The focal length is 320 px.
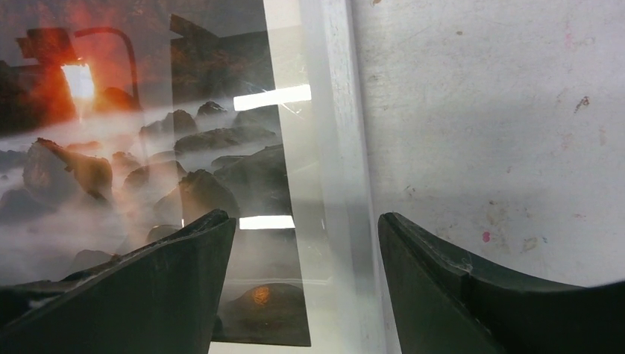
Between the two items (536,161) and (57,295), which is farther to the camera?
(536,161)

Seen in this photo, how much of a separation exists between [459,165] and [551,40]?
0.220 ft

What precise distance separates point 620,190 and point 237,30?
0.203 meters

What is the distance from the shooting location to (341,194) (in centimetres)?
17.7

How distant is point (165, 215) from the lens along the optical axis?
0.680ft

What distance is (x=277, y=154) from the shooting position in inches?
7.19

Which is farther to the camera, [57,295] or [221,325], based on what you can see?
[221,325]

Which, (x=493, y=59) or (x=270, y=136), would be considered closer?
(x=493, y=59)

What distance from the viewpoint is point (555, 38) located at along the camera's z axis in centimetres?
14.3

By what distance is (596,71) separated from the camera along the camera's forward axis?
5.56 inches

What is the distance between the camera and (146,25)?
0.188m

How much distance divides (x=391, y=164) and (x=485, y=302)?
11.3 centimetres

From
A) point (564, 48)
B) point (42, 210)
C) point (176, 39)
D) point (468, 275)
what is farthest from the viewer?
point (42, 210)

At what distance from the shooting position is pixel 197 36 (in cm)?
18.2

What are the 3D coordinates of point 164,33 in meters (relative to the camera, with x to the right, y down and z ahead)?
(-0.086, -0.084, 0.186)

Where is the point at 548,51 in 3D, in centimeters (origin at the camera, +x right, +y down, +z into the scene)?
(10.6, -5.7, 14.4)

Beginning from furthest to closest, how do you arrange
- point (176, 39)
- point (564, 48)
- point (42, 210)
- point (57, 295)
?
1. point (42, 210)
2. point (176, 39)
3. point (564, 48)
4. point (57, 295)

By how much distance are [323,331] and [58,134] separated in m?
0.218

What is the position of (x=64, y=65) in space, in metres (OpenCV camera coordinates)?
(-0.161, -0.072, 0.207)

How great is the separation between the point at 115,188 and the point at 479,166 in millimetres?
222

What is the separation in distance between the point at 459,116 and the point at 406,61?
0.121 feet

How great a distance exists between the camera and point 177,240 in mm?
99

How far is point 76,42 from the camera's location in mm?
202
